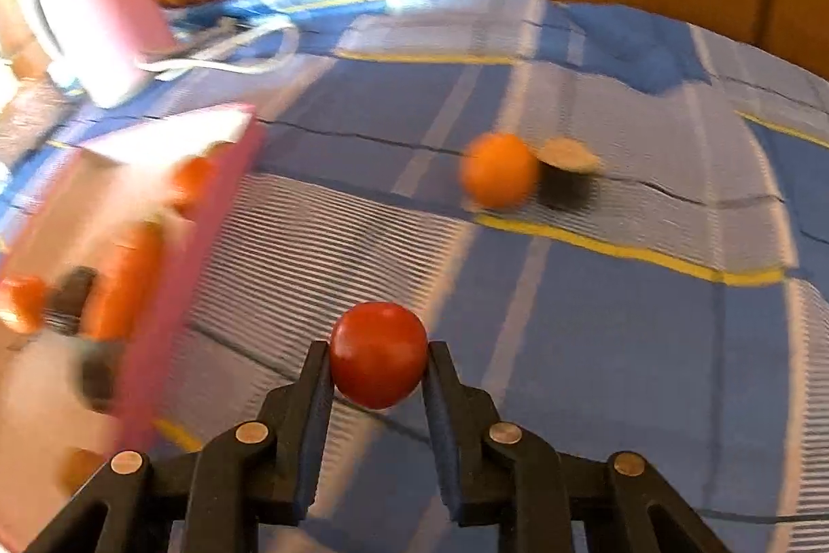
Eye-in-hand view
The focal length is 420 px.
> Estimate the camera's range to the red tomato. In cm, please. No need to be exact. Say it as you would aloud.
Eleven centimetres.
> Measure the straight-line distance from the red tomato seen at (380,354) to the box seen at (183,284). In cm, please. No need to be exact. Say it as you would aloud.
Twelve centimetres.
